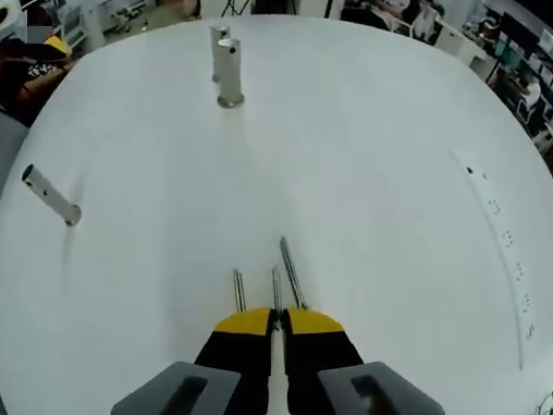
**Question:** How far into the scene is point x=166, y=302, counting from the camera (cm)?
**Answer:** 11.7 centimeters.

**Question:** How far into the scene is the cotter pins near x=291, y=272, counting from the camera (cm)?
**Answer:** 13.4 centimeters.

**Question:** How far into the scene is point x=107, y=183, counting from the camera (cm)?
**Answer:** 15.1 centimeters.

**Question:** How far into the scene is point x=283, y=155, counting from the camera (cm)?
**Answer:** 17.7 centimeters.

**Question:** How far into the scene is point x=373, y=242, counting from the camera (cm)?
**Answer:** 14.9 centimeters.

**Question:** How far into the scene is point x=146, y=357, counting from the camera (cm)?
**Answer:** 9.8 centimeters.

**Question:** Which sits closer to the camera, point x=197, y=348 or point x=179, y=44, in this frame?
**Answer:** Point x=197, y=348.

